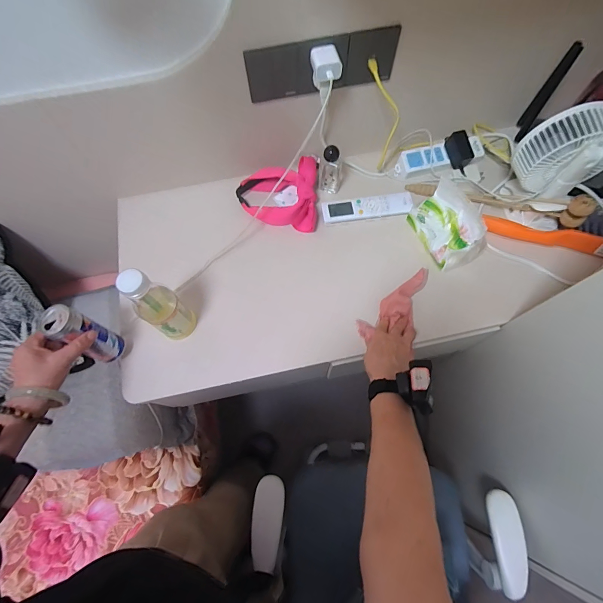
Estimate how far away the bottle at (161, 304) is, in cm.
55.8
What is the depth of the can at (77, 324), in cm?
56.2
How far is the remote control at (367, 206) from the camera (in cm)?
72.4
